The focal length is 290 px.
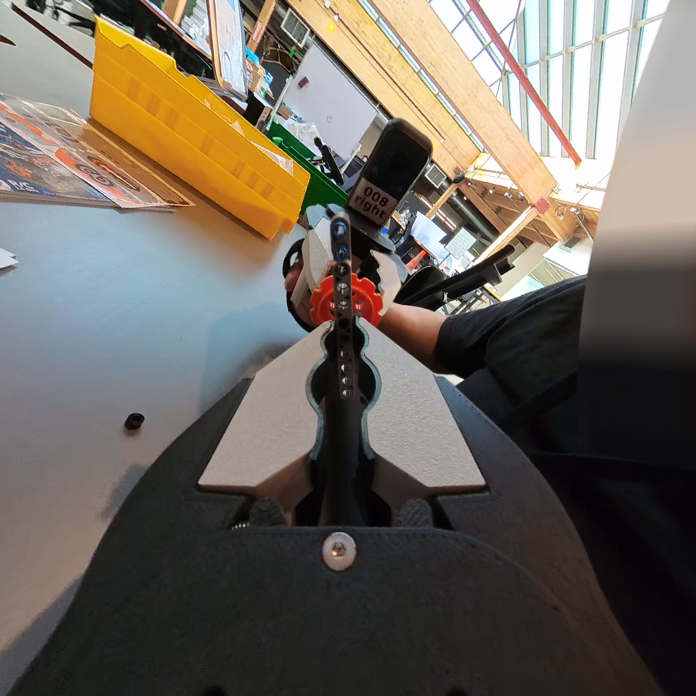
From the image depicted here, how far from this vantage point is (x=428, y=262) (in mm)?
4127

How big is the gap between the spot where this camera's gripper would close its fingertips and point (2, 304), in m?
0.183

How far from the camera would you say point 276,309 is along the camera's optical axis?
341 millimetres

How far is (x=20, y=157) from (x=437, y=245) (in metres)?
4.328

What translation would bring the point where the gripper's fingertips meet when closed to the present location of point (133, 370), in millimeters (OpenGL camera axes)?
(-129, -28, -24)

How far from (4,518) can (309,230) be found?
19.7cm

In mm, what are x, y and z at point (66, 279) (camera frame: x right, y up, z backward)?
(-184, 45, -191)

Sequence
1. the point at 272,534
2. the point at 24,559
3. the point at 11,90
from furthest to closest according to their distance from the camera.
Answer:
the point at 11,90 > the point at 24,559 > the point at 272,534

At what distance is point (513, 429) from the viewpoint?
27.0 centimetres

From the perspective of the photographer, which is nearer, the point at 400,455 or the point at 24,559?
the point at 400,455

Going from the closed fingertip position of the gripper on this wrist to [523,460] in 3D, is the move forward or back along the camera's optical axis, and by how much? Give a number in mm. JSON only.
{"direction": "back", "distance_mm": 84}

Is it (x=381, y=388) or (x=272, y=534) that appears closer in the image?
(x=272, y=534)

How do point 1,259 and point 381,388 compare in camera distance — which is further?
point 1,259

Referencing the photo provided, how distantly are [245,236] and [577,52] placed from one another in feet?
23.818

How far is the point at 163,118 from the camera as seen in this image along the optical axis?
380 mm

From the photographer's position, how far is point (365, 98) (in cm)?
318.9

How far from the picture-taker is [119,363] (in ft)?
0.570

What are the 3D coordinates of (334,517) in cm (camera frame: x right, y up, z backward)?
(-0.8, -10.7, -18.5)

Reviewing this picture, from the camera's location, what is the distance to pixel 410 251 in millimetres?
4524

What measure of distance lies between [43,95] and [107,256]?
0.303m

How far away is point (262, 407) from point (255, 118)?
1.400 metres

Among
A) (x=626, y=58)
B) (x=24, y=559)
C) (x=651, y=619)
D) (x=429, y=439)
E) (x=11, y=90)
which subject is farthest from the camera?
(x=626, y=58)

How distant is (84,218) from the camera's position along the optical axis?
0.788 feet

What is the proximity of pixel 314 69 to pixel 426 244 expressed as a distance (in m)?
2.308

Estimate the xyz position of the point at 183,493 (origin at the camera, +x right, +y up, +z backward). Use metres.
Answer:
(-0.035, -0.031, -0.063)

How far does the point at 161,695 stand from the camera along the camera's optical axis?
37 millimetres

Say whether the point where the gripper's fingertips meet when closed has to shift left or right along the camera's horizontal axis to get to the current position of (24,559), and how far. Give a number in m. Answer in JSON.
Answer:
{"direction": "left", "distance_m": 0.113}
